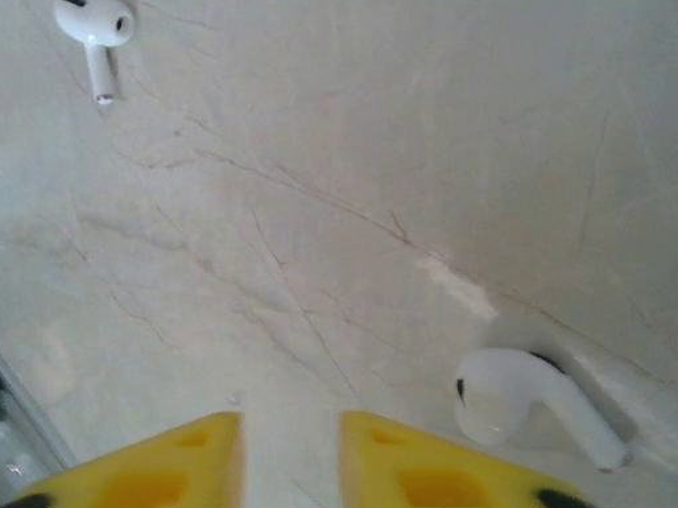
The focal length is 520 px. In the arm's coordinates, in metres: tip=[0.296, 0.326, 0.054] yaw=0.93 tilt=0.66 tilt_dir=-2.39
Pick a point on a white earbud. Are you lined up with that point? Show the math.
White earbud: at (500, 383)
Going straight down, the gripper lands at: (397, 339)
Gap right in the image: about 0.025 m
Gap up in the image: about -0.001 m
Image right, in the arm's axes = (cos(yaw), sin(yaw)) = (cos(0.93), sin(0.93)) = (0.598, 0.802)
Image up, in the arm's axes = (-sin(yaw), cos(yaw)) = (-0.802, 0.598)
Move = gap right * image right + gap up * image up = 0.025 * (0.598, 0.802) + (-0.001) * (-0.802, 0.598) = (0.016, 0.019) m
Goal = tip + move = (0.296, 0.326) + (0.016, 0.019) = (0.312, 0.345) m
Distance to move = sqrt(0.016^2 + 0.019^2) = 0.025 m
Lined up (within 0.02 m)? 0.025 >= 0.02, so no
